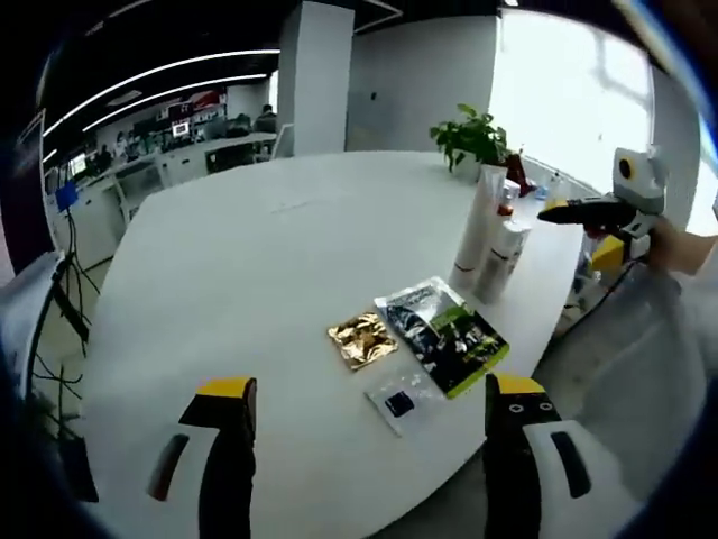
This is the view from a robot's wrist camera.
**How far does the tall white tube at (x=477, y=230) lie from the point of view of this shot? Tell me briefly.**
0.294 m.

**Is the dark square at (x=399, y=402) nearer than 0.4 m to the camera or not?**
yes

**How distant is the surface at (x=362, y=327) from the tall white tube at (x=477, y=230)? Tell me briefly.**
I get 0.198 m.

**the potted plant at (x=471, y=137) further from lens than the surface at (x=293, y=90)**
no

**please estimate depth for the small red-based jar at (x=508, y=198)
Tell me briefly.**
Roughly 0.294 m from the viewpoint.

**dist the larger green-and-black packet at (x=442, y=332) to the white table at (x=258, y=258)? Tell me briefly.**
The distance is about 0.307 m.

